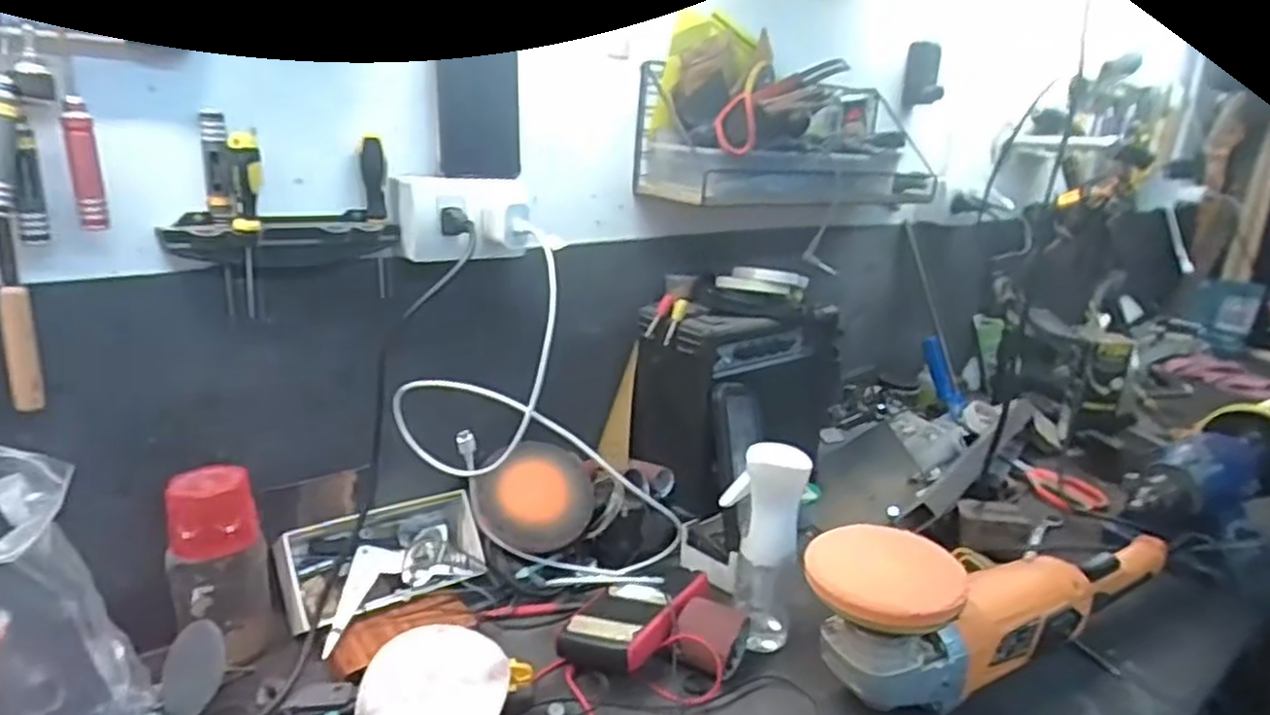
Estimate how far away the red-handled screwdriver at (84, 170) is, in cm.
53.5
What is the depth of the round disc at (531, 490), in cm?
79.7
